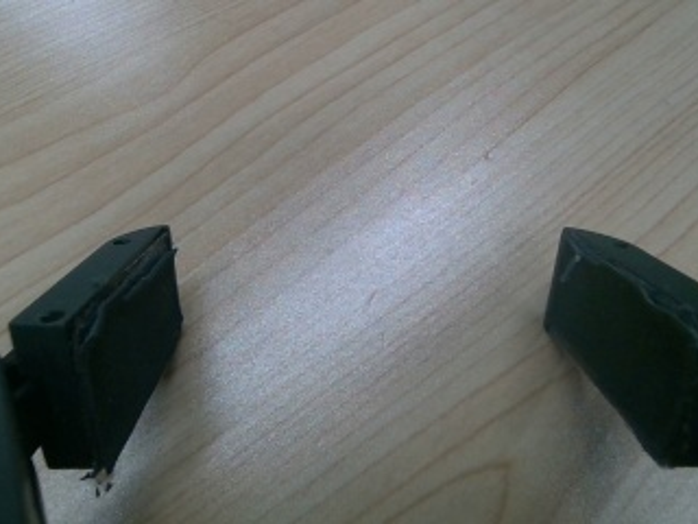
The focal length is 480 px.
pixel 520,188 range from camera (centimeters) ... 12.0
true distance pixel 520,188 to pixel 265,123 (centimeters) ... 6.8
real distance pixel 452,256 to pixel 413,287 (centimeters) ... 1.2
pixel 452,256 depth (from camera) (centimeters) ... 11.1
depth reading for pixel 546,129 (centimeters) ... 12.9
depth order pixel 256,365 vs pixel 265,123 - farther ... pixel 265,123
pixel 149,38 distance from lens (centimeters) ... 13.6
camera depth of pixel 413,287 (centimeters) ... 10.8
